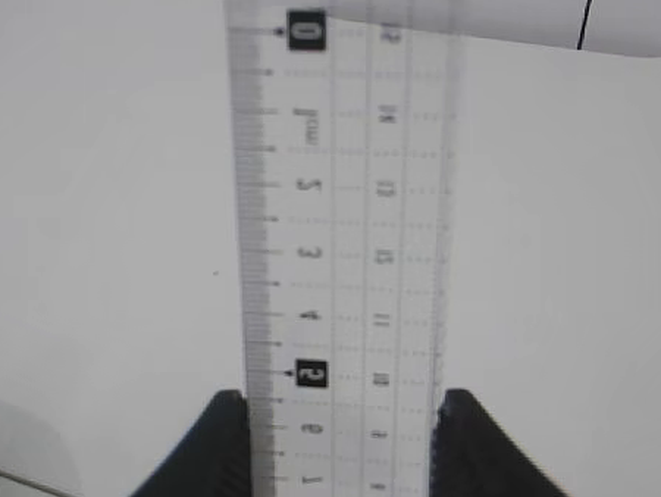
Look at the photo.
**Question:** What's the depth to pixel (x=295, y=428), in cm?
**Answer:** 11.7

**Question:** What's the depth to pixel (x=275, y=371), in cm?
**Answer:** 11.3

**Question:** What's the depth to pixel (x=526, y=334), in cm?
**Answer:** 42.6

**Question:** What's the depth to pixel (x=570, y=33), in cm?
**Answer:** 72.0

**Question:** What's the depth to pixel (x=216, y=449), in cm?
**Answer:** 9.5

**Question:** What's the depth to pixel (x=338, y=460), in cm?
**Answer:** 11.9

